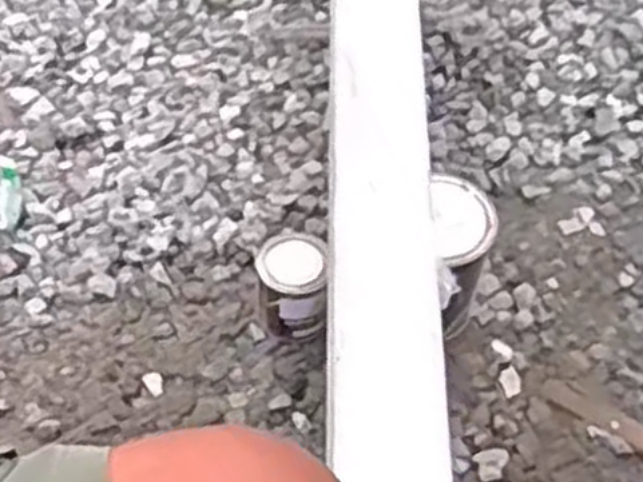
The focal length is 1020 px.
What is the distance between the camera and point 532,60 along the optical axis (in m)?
1.254

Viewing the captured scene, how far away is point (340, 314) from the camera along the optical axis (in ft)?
2.390

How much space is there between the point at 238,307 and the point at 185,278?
0.218 ft

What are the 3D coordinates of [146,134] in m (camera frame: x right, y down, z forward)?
(-0.206, -0.124, 1.196)

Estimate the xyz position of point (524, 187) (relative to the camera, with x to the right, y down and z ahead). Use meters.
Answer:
(0.221, -0.057, 1.144)

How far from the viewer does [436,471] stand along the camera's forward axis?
663 millimetres

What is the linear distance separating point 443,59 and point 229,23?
0.277m

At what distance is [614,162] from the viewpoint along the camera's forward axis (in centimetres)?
117.5

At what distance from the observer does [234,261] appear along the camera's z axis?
105.1 cm

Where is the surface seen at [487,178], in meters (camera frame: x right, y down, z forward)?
(0.181, -0.068, 1.154)

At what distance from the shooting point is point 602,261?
1083mm

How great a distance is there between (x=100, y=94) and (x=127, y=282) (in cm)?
32.5

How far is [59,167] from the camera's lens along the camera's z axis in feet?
3.817

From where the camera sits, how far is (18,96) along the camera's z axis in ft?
4.104

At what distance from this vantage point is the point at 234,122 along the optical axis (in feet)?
3.943
